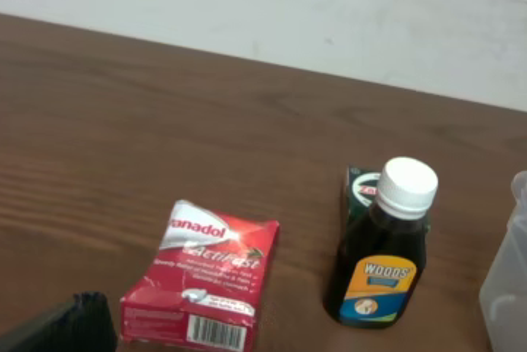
Q: Suppose the image is cut in two down the middle and only the right piece is saved. Is the dark bottle at (383, 247) in the saved piece?
A: yes
Q: If the camera wanted to lean toward the white cap at (408, 181), which way would it lean, left or right?
A: right
